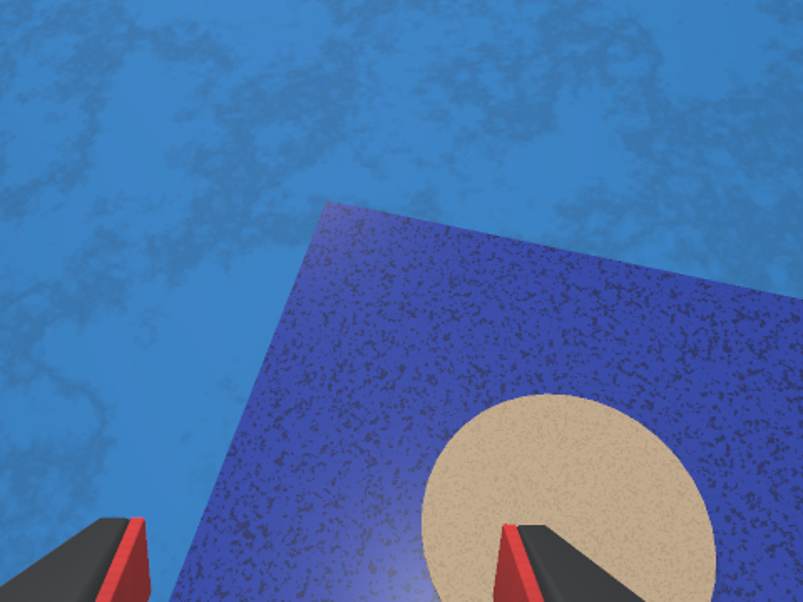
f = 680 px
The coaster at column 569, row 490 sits 15 cm from the gripper's fingertips.
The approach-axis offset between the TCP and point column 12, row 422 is 15 cm.
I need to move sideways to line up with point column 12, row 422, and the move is 13 cm to the left.
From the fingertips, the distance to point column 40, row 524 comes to 18 cm.
